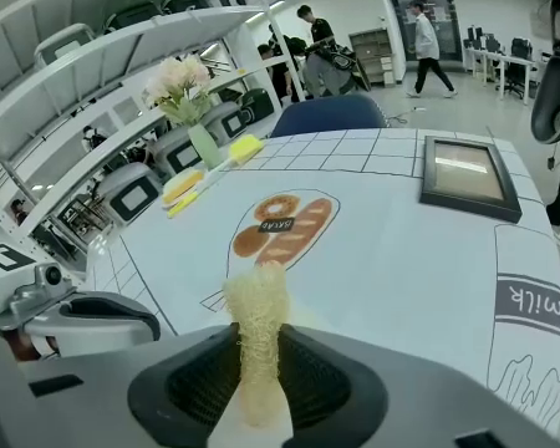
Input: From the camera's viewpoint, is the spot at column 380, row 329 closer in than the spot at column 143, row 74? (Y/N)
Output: Y
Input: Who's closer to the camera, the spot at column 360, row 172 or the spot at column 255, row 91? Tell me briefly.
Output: Looks like the spot at column 360, row 172.
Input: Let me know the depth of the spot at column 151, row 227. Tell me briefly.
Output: Maybe 0.383 metres.
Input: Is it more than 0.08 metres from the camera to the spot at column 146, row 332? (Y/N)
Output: Y
